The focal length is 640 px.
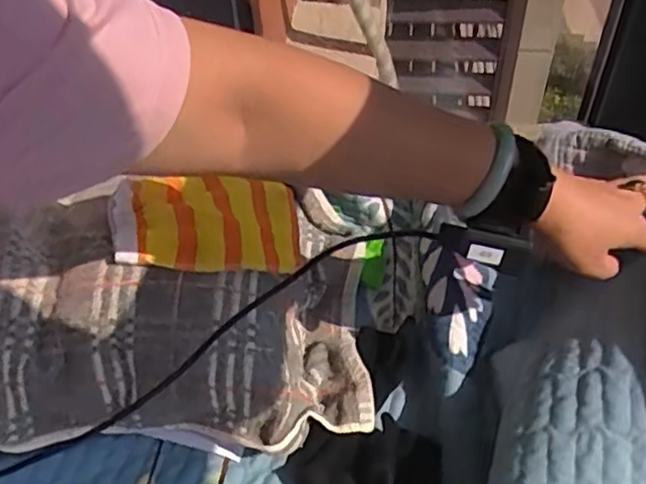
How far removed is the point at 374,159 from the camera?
18.92 inches

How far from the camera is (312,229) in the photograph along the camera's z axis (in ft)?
2.325

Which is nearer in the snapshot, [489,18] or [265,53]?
[265,53]

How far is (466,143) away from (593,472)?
0.782 feet

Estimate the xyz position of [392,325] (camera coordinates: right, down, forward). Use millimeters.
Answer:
(73, 87, 669)

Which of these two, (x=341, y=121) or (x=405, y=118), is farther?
(x=405, y=118)

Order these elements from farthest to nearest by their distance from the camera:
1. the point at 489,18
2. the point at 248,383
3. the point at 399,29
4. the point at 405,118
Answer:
the point at 399,29 → the point at 489,18 → the point at 248,383 → the point at 405,118

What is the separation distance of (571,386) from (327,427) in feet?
0.661

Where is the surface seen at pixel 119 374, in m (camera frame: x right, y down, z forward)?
(-0.176, 0.114, 0.551)

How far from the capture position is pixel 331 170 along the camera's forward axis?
0.517 meters

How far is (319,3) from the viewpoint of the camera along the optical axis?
1.163 meters

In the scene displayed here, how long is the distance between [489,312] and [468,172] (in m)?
0.229

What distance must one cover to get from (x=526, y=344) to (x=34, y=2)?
0.471 m

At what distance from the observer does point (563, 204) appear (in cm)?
44.9

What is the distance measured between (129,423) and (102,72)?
0.376 meters

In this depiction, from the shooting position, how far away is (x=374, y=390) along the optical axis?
585 millimetres

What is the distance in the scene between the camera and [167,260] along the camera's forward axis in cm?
54.8

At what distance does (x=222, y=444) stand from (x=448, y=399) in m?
0.205

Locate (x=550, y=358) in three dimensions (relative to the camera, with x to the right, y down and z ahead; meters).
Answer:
(0.186, 0.095, 0.521)

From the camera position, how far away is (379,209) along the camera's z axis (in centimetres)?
73.7

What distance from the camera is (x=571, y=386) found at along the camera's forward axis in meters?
0.486

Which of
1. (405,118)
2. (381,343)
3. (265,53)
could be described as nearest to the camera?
(265,53)

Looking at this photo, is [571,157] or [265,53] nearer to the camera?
[265,53]
